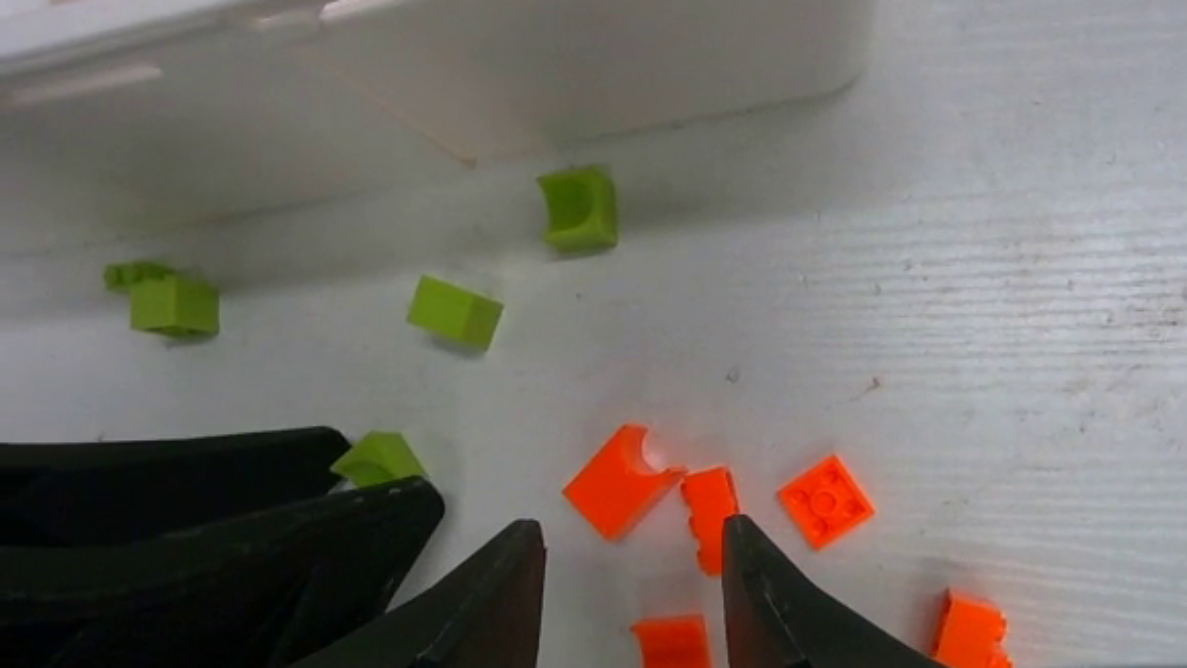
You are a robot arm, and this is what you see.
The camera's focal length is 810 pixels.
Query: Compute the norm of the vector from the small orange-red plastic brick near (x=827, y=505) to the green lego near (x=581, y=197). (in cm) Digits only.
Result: 9.3
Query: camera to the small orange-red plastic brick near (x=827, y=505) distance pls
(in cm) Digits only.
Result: 18.1
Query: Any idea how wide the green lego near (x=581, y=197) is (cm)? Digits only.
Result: 1.6
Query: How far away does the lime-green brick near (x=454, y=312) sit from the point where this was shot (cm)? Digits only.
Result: 19.7
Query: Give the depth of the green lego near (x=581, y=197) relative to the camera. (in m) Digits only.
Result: 0.195
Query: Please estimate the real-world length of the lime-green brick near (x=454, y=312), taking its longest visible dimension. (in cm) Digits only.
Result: 2.0
